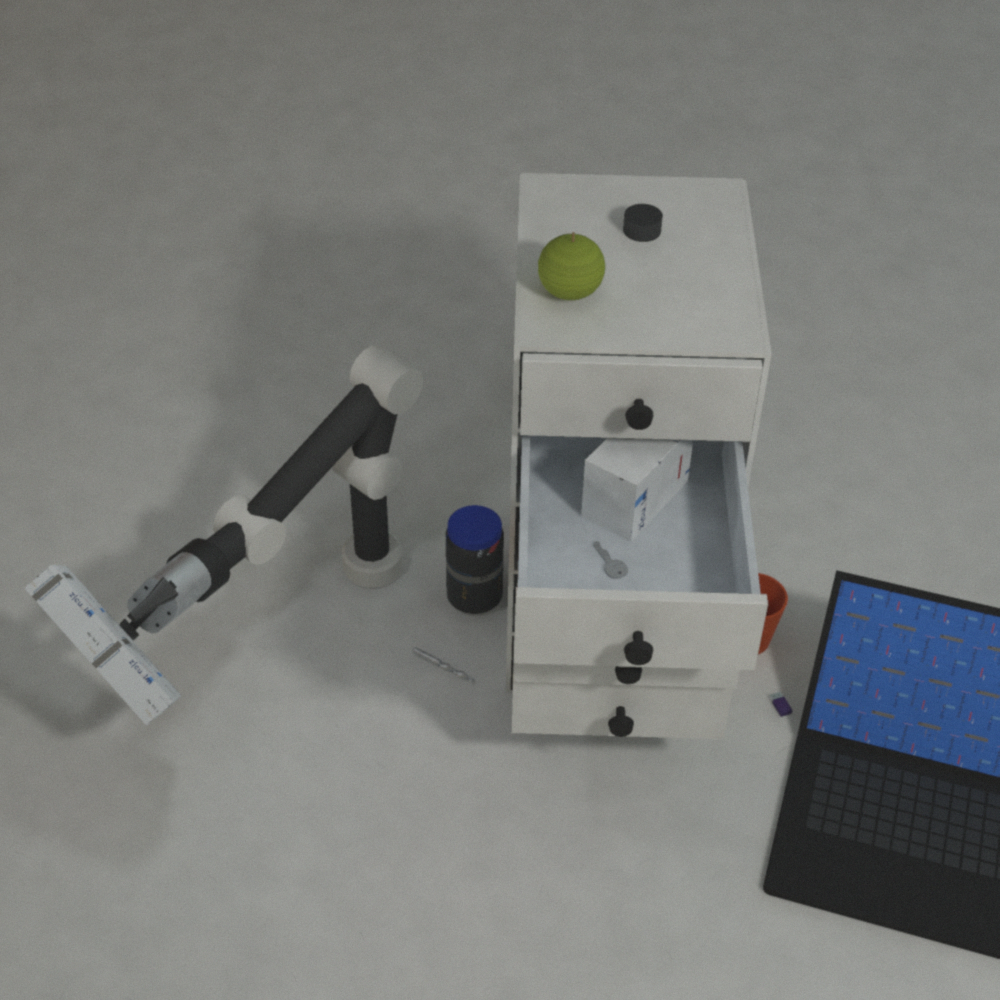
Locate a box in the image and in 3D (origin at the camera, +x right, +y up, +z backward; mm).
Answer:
(633, 481), at (133, 18, -1565)

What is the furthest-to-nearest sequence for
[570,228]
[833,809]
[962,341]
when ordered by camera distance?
[962,341] > [833,809] > [570,228]

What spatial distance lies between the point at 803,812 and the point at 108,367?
1198 mm

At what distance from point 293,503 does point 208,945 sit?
20.02 inches

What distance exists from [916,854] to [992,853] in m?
0.08

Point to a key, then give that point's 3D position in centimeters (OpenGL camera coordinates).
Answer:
(611, 564), at (11.3, -6.5, -159.4)

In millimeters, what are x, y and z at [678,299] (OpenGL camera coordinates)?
(178, 200, -1568)

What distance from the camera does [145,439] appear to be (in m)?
2.20

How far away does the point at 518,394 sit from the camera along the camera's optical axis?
155.5 centimetres

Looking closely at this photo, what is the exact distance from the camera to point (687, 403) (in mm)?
1542

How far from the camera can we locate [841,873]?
67.27 inches

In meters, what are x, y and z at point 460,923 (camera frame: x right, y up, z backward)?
(-0.042, -0.451, -1.673)

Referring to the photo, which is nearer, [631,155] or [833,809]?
[833,809]

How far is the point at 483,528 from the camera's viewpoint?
74.91 inches

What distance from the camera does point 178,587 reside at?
1.72m

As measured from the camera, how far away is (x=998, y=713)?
70.09 inches

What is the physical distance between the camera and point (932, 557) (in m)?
2.06

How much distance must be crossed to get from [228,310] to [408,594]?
650 mm

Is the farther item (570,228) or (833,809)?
(833,809)
